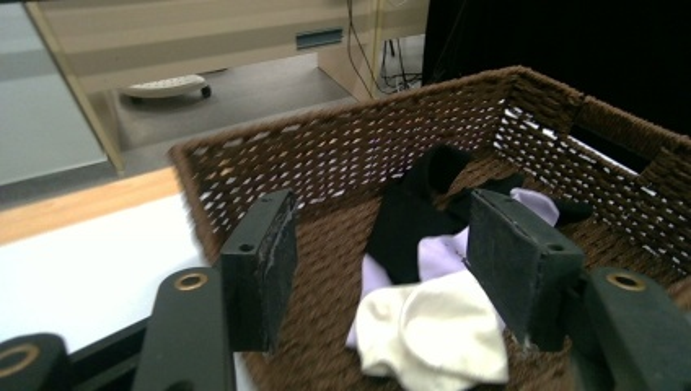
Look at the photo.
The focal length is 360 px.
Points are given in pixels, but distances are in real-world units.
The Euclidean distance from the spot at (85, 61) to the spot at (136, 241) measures 1.113 m.
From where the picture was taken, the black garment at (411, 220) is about 0.344 m away.
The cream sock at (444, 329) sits 0.261 m from the camera.
